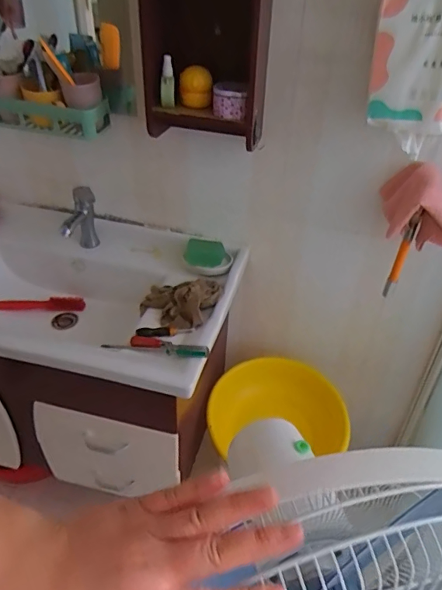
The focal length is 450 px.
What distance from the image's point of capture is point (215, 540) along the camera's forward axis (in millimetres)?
275

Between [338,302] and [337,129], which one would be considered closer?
[337,129]

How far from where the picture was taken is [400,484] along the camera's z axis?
0.306 m

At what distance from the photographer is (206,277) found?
1098 mm

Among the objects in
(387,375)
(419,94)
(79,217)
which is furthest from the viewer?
(387,375)

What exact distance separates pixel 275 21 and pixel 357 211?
45.3cm

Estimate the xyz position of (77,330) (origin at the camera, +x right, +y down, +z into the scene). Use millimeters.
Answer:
(-359, 86, 1191)

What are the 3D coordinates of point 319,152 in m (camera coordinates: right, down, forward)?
(0.216, -0.313, 0.968)

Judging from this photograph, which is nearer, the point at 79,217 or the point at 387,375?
the point at 79,217

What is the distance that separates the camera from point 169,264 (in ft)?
3.802

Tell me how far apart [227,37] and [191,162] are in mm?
286

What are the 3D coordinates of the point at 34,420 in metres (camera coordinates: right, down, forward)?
(-0.408, 0.275, 1.058)

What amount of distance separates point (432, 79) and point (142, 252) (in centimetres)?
76.6

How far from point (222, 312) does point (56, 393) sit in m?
0.402

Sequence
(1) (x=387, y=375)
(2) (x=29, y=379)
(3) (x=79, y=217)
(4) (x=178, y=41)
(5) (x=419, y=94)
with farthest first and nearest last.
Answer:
(1) (x=387, y=375)
(3) (x=79, y=217)
(2) (x=29, y=379)
(4) (x=178, y=41)
(5) (x=419, y=94)

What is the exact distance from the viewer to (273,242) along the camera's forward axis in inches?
45.33

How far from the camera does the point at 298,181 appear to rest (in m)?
1.017

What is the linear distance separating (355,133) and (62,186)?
29.02 inches

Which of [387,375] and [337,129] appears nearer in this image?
[337,129]

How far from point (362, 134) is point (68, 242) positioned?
0.770 meters

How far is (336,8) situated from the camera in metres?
0.803

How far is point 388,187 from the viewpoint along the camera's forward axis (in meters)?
0.981

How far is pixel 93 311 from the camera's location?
1.212 meters
